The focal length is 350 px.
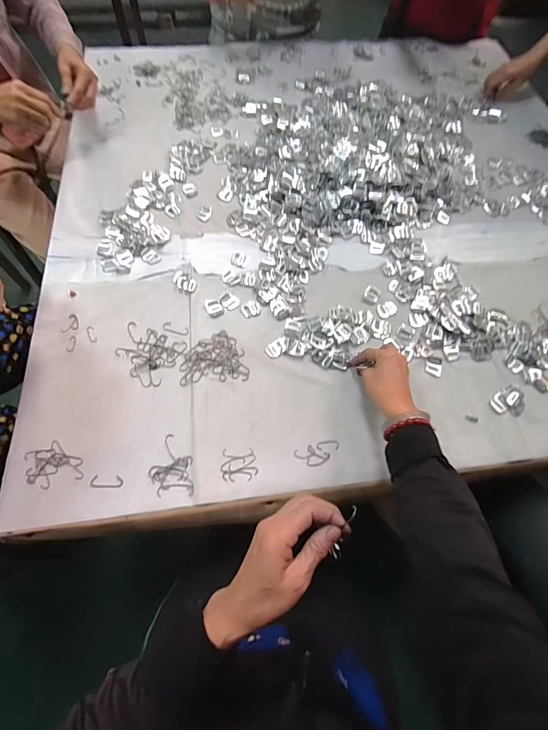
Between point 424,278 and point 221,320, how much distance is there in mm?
389

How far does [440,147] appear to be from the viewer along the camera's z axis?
0.83m

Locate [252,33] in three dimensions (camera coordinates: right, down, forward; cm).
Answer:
(-7.0, -105.9, 112.4)

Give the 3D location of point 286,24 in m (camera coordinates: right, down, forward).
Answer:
(0.040, -1.069, 1.105)

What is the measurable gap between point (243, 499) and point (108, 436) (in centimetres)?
21.7

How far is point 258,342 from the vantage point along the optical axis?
23.21 inches

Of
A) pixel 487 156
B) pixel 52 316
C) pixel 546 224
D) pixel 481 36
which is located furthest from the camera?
pixel 481 36

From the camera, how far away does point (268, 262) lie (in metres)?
0.67

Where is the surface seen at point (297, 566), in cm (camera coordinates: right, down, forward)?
(2.0, 16.9, 29.5)

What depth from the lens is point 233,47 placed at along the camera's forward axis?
3.424 ft

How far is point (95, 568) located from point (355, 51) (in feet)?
6.02

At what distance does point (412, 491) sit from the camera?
38.6cm

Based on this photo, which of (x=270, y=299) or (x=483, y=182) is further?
(x=483, y=182)

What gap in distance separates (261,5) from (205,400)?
1.27 m

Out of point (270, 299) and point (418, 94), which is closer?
point (270, 299)

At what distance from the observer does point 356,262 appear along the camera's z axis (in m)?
0.68

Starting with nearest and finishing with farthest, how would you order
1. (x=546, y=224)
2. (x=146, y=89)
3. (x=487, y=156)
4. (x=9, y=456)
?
(x=9, y=456), (x=546, y=224), (x=487, y=156), (x=146, y=89)

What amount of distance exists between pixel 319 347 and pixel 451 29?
121.9cm

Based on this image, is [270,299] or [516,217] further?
[516,217]

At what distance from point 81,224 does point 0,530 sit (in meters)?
0.55

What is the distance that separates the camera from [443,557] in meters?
0.34

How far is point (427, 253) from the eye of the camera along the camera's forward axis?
696 mm

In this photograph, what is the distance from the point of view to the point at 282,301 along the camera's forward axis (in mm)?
626
